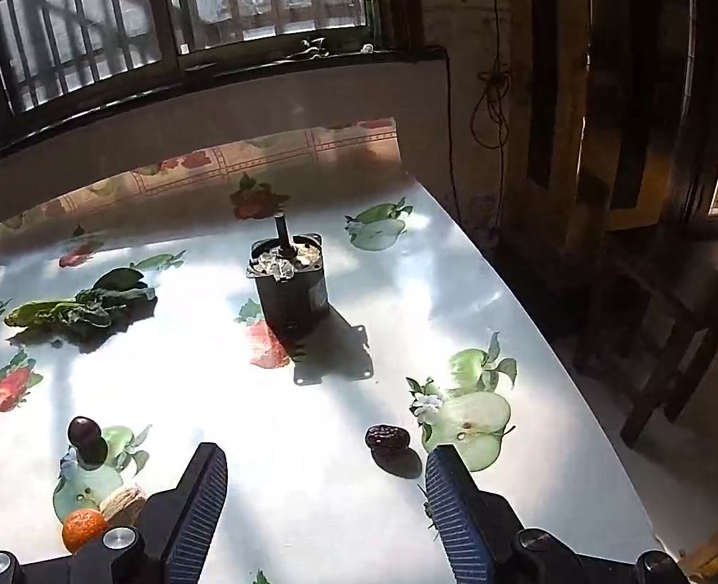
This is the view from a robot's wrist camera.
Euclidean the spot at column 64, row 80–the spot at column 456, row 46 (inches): 46.1
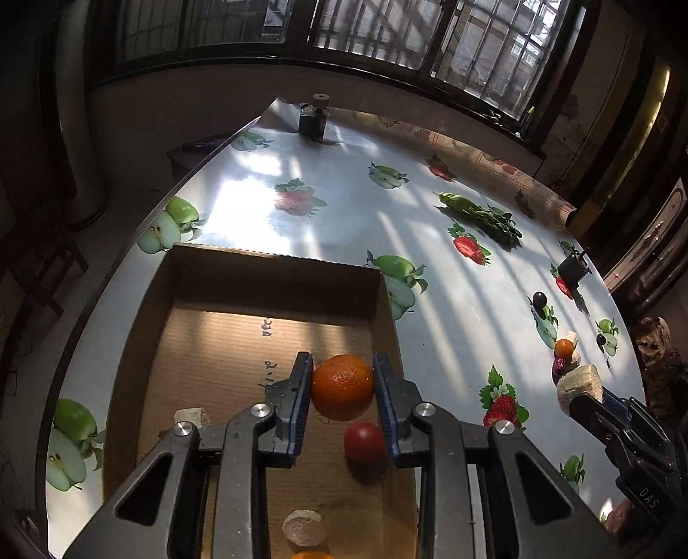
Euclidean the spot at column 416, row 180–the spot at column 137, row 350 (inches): 19.3
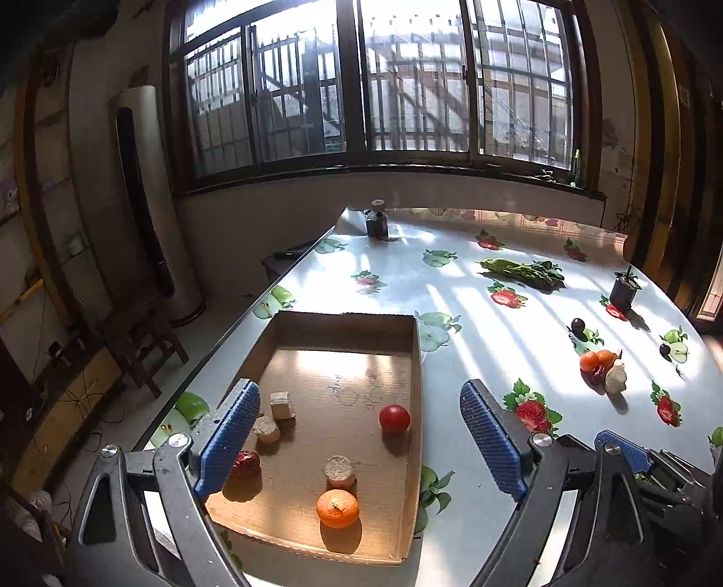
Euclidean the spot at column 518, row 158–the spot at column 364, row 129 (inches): 32.3
